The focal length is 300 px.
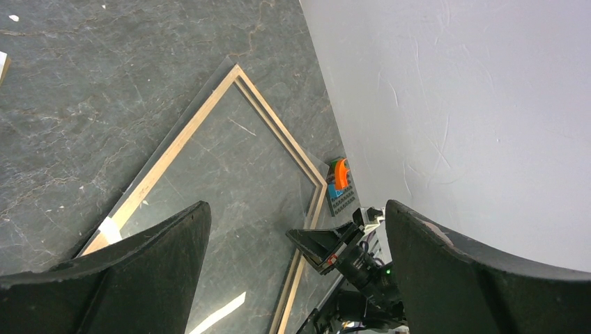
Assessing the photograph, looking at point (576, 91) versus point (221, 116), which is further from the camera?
point (576, 91)

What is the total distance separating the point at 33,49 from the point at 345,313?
666 millimetres

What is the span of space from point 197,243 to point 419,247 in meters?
0.088

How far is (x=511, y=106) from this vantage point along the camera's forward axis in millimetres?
665

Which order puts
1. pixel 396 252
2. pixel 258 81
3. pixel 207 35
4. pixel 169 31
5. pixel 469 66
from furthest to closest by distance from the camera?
pixel 469 66 > pixel 258 81 > pixel 207 35 > pixel 169 31 > pixel 396 252

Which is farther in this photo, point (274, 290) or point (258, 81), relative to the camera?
point (258, 81)

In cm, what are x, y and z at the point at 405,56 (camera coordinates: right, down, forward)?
(26.2, -27.8, 74.3)

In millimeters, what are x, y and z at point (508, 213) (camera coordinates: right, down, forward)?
(509, 113, 730)

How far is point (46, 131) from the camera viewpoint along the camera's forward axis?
0.301 metres

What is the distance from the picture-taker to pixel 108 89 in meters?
0.357

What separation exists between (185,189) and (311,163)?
340 millimetres

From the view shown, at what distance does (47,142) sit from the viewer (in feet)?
0.981

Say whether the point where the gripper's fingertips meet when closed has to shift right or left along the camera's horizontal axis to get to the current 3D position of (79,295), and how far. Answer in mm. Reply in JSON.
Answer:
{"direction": "left", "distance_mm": 43}

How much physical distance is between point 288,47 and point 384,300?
569 mm

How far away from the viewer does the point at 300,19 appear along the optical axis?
0.777m

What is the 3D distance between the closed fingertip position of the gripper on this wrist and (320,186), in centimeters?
55.5

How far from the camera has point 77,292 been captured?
6.0 centimetres

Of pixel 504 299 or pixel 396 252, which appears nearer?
pixel 504 299

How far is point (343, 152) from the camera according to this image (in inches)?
33.43

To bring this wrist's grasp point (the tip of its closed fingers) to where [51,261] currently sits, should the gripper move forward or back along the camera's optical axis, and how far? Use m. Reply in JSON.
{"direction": "forward", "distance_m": 0.137}

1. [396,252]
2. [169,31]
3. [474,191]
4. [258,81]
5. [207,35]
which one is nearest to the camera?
[396,252]

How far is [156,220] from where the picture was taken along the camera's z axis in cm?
37.8

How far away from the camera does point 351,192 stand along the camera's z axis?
2.776 ft

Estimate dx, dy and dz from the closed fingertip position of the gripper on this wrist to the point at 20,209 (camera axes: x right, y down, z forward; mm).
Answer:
(-256, 20, 126)

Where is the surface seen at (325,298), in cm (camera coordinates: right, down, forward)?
(5.3, 28.2, 64.9)

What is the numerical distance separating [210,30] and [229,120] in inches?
6.19

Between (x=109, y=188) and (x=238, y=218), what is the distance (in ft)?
0.650
